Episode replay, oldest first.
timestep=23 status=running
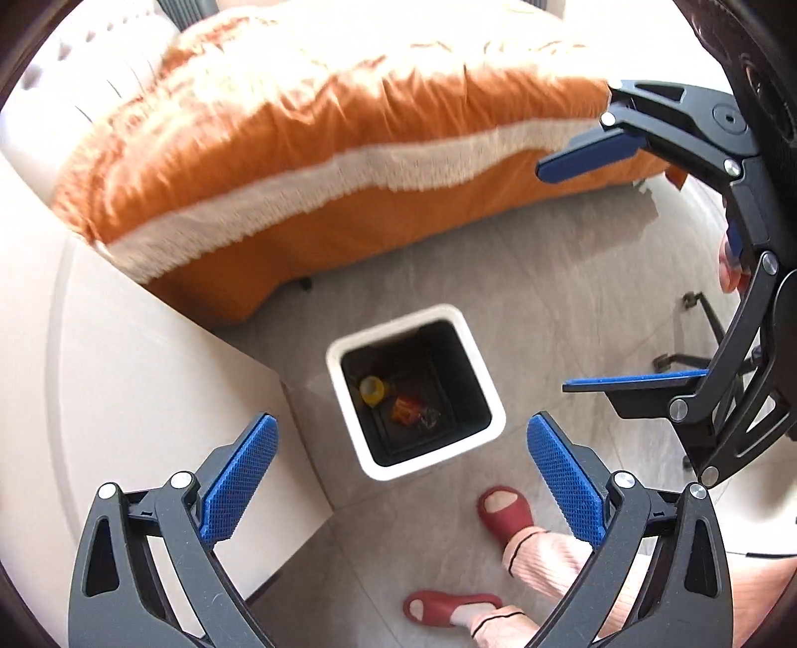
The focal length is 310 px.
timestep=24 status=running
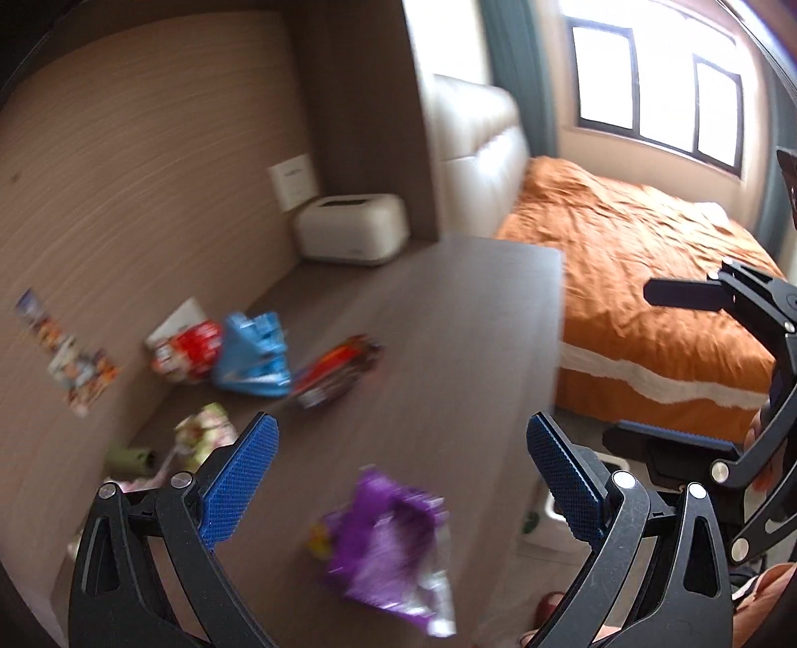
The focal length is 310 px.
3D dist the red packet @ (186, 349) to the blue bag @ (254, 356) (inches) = 4.2
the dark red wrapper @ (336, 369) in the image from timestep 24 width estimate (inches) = 1.6
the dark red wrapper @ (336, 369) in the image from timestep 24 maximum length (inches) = 3.5
